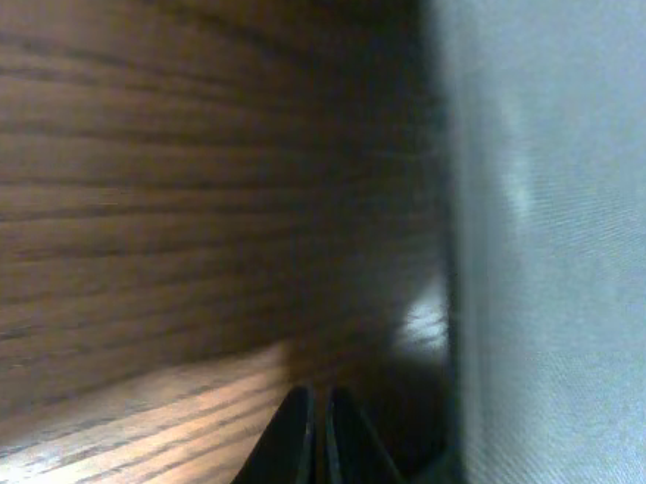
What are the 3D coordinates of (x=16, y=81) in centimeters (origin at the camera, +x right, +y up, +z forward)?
(-4.3, 2.2, 6.6)

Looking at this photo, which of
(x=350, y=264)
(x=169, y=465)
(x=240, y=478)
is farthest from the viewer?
(x=350, y=264)

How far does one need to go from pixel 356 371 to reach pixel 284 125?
78mm

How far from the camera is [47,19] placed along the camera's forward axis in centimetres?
6.6

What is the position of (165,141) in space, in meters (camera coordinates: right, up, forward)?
(-0.028, 0.018, 0.083)

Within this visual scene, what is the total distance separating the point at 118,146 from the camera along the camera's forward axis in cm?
7.8

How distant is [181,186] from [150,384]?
40mm

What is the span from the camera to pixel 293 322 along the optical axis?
4.67 inches

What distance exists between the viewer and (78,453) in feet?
0.283

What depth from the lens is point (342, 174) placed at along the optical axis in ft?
0.388

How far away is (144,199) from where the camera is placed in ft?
0.274

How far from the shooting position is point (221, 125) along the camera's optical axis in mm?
91

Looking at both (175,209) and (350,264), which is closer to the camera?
(175,209)

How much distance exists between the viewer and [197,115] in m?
0.087

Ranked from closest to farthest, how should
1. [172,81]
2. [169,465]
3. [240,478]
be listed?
[240,478] → [172,81] → [169,465]

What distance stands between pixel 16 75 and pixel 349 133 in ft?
0.232

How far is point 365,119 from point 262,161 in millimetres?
33

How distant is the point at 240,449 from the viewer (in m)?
0.116

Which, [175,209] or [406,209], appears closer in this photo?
[175,209]

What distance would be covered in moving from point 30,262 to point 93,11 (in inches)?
1.55

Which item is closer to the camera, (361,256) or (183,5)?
(183,5)

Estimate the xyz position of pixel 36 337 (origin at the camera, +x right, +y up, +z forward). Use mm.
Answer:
(-46, -15, 76)

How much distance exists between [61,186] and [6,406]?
3.7 centimetres
